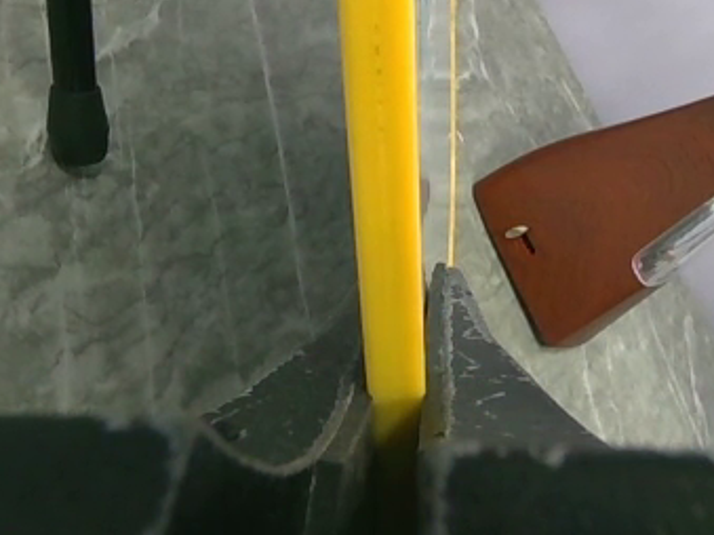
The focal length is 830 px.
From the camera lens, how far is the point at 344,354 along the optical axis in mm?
101

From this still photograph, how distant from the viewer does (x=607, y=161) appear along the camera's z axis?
0.426 m

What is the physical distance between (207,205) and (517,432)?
0.845 feet

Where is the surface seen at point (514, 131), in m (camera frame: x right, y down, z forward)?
(0.109, -0.094, 0.558)

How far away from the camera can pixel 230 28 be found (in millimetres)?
374

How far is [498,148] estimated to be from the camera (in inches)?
20.76

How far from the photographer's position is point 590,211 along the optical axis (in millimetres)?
433

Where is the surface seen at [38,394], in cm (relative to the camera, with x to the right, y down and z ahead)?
(-8.9, 3.5, 24.7)

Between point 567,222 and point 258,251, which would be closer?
point 258,251

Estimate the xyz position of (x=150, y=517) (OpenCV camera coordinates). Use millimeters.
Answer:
(-8, 10, 34)

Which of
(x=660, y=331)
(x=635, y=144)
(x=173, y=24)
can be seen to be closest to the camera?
(x=173, y=24)

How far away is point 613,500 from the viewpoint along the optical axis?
32 millimetres

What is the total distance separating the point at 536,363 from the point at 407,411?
0.377 m

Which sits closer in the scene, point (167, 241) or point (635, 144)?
point (167, 241)

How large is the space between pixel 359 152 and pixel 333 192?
0.311m

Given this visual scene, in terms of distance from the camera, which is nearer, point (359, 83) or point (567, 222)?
point (359, 83)

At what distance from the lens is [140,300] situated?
0.929ft

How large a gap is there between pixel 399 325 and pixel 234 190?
0.847 ft

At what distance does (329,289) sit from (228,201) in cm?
5.7

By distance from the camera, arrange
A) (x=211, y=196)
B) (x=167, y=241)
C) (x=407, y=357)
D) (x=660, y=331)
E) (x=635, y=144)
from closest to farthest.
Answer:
(x=407, y=357) → (x=167, y=241) → (x=211, y=196) → (x=635, y=144) → (x=660, y=331)

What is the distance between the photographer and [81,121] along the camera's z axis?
271 mm

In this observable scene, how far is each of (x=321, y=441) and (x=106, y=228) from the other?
0.225 metres

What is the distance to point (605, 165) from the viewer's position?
0.427 m
